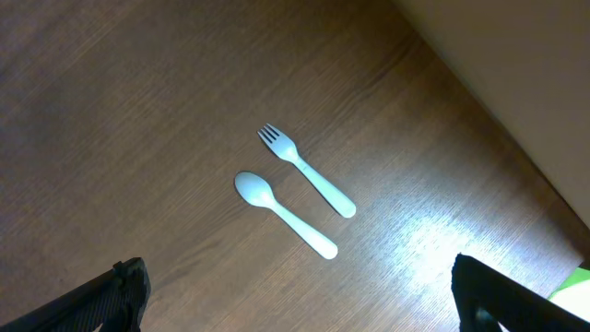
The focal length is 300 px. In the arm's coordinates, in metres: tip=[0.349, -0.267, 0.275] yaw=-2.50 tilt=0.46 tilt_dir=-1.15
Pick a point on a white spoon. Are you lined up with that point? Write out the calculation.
White spoon: at (254, 190)
Where the gripper would land: (269, 197)
Error right in the picture ≈ -0.018 m
Error up in the picture ≈ 0.010 m
Picture right, in the arm's axes = (cos(yaw), sin(yaw)) = (cos(-2.50), sin(-2.50)) = (-0.801, -0.598)
Picture up, in the arm's axes = (-sin(yaw), cos(yaw)) = (0.598, -0.801)
Move = error right × picture right + error up × picture up = -0.018 × (-0.801, -0.598) + 0.010 × (0.598, -0.801) = (0.020, 0.003) m
Target = tip + move = (0.349, -0.267) + (0.020, 0.003) = (0.369, -0.264) m
Distance to move = √(0.020² + 0.003²) = 0.02022 m
Lined up (within 0.02 m)? 0.02022 ≥ 0.02, so no
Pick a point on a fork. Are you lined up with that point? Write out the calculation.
Fork: at (279, 143)
Where the gripper would land: (269, 197)
Error right in the picture ≈ 0.013 m
Error up in the picture ≈ 0.068 m
Picture right, in the arm's axes = (cos(yaw), sin(yaw)) = (cos(-2.50), sin(-2.50)) = (-0.801, -0.598)
Picture up, in the arm's axes = (-sin(yaw), cos(yaw)) = (0.598, -0.801)
Move = error right × picture right + error up × picture up = 0.013 × (-0.801, -0.598) + 0.068 × (0.598, -0.801) = (0.030, -0.062) m
Target = tip + move = (0.349, -0.267) + (0.030, -0.062) = (0.379, -0.329) m
Distance to move = √(0.030² + (-0.062)²) = 0.069 m
Lined up (within 0.02 m)? 0.069 ≥ 0.02, so no
